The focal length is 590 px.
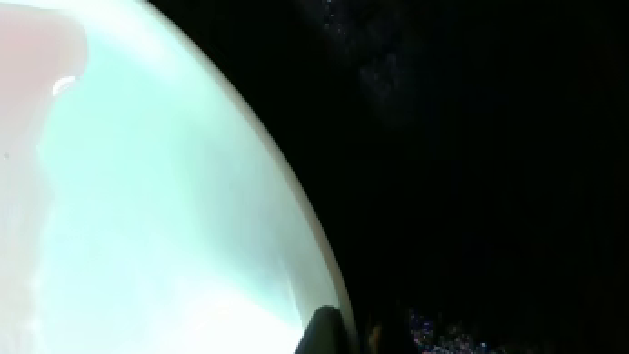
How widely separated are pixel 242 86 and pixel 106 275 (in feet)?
0.151

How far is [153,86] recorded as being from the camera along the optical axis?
4.27 inches

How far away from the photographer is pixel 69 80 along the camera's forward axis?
112 millimetres

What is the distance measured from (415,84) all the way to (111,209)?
0.063 meters

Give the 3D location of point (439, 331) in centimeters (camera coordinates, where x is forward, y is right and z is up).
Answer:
(10.9, 2.3, -2.8)

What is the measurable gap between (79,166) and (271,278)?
1.71 inches

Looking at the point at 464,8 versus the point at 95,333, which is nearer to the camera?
the point at 464,8

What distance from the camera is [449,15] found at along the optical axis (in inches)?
3.89

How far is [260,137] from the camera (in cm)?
10.7

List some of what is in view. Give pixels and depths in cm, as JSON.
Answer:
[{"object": "wet tray", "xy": [584, 138], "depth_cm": 9.7}, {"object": "plate", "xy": [155, 211], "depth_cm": 11.4}]

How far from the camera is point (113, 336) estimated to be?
0.121m

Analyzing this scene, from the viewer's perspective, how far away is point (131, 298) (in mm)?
118

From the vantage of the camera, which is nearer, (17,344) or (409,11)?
(409,11)

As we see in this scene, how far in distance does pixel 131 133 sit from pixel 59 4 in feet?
0.090

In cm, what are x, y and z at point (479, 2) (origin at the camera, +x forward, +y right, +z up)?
(9.7, 2.8, 3.0)

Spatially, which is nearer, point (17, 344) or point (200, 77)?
point (200, 77)

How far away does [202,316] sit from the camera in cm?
11.5

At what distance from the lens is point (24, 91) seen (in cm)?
11.5
